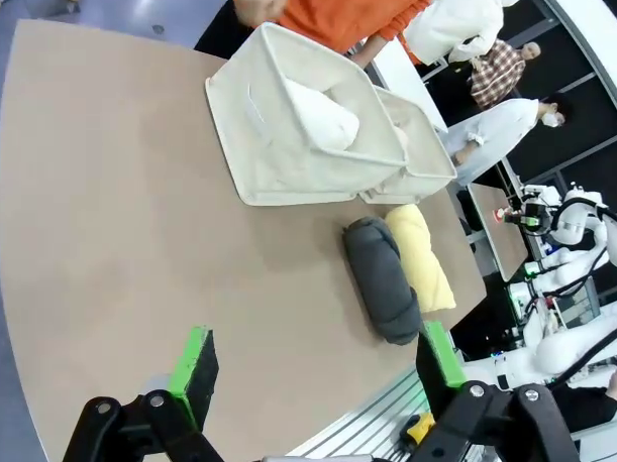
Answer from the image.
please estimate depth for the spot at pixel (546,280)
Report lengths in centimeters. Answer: 168.2
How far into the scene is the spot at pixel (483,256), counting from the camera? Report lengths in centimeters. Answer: 201.0
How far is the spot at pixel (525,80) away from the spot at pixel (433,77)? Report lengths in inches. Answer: 58.5
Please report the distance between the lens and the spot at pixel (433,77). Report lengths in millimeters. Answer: 2704
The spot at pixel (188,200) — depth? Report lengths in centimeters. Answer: 41.7
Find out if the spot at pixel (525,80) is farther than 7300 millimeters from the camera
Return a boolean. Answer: false
